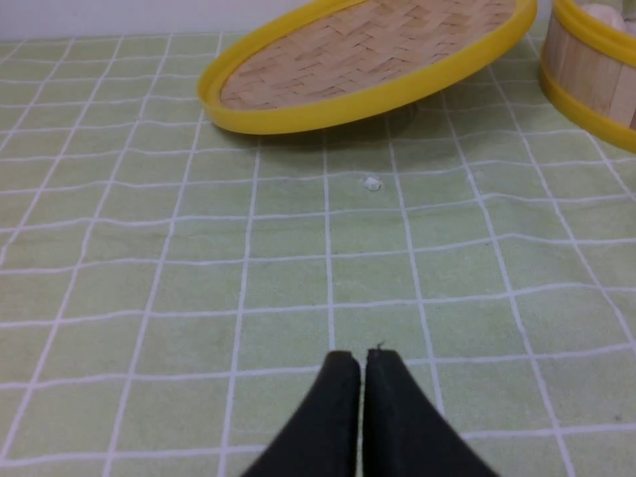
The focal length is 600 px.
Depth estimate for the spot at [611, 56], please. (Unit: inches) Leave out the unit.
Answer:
15.3
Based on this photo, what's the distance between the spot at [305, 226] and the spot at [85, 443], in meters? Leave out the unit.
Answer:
0.169
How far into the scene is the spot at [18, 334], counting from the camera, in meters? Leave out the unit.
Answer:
0.317
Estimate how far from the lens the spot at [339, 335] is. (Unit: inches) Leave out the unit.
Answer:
11.8
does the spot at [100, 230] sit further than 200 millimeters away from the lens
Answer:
Yes.
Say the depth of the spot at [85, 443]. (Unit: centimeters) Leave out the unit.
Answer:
26.6
